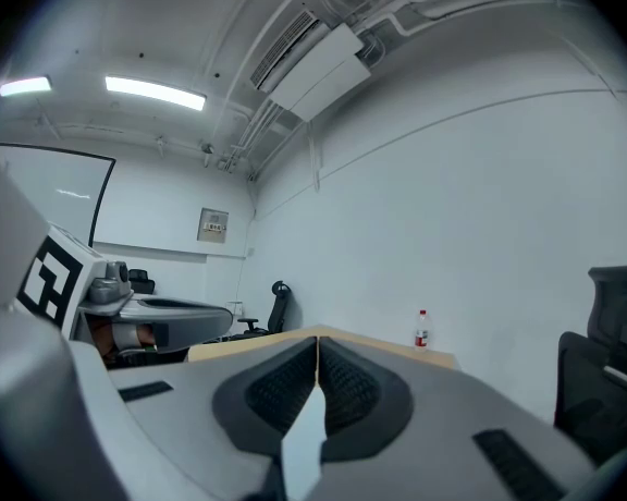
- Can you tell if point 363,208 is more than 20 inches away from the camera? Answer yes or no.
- Yes
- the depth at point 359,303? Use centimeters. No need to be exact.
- 108 centimeters
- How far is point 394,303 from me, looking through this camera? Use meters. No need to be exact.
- 0.90 meters
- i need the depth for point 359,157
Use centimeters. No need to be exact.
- 123 centimeters
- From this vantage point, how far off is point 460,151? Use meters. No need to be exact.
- 0.66 meters
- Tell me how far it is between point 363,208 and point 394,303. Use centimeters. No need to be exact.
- 69 centimeters
